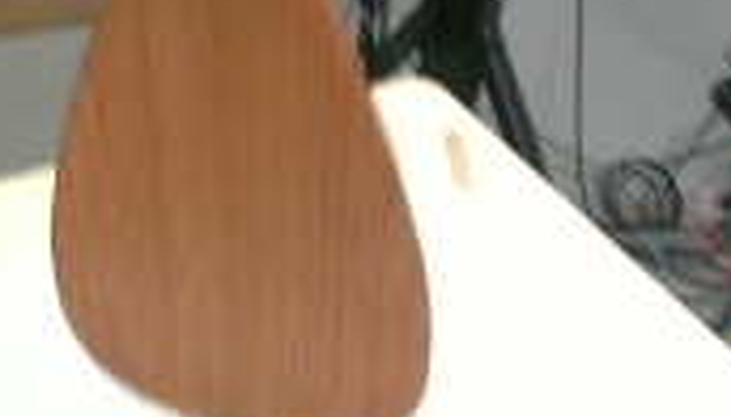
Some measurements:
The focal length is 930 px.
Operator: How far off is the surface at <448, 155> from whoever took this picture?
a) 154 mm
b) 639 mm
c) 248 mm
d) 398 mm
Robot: b
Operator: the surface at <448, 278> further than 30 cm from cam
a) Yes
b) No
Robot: a
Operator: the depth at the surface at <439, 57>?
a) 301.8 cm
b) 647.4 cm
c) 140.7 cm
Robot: c
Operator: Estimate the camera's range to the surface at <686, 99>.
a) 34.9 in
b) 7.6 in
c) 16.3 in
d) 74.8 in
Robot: d
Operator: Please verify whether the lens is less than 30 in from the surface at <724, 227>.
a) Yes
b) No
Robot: b
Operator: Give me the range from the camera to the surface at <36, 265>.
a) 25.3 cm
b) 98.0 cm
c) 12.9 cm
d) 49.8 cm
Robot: d
